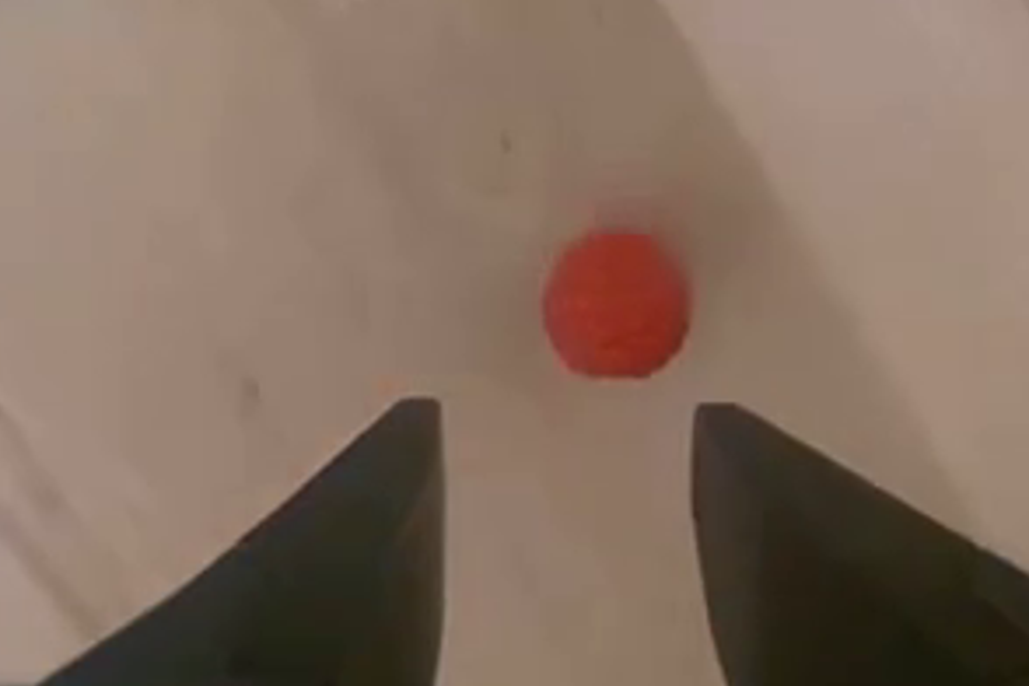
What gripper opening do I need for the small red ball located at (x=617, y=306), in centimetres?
approximately 2.2 cm
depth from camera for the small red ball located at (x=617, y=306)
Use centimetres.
approximately 17.3 cm
